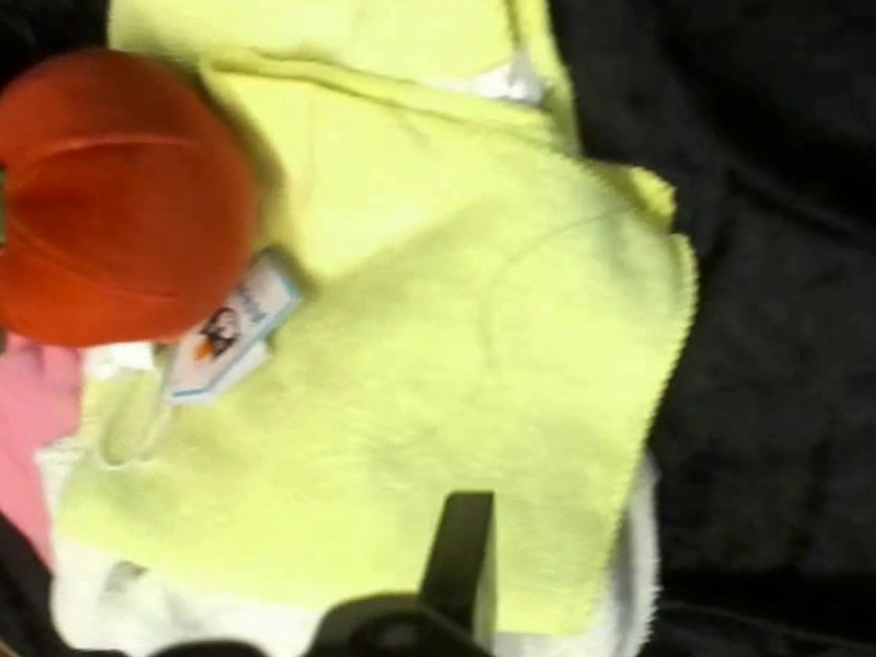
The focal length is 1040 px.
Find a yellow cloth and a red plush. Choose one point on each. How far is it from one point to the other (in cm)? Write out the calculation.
Yellow cloth: pixel (479, 340), depth ~ 28.5 cm
Red plush: pixel (118, 262), depth ~ 26.3 cm
Offset in the image plane ~ 9.1 cm
Depth offset = 28.5 - 26.3 = 2.2 cm
Straight-line distance = sqrt(offset in the image plane**2 + depth offset**2) = sqrt(9.1**2 + 2.2**2) = 9.4 cm
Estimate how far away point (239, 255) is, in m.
0.283
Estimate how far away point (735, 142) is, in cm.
28.2
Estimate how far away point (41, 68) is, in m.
0.273
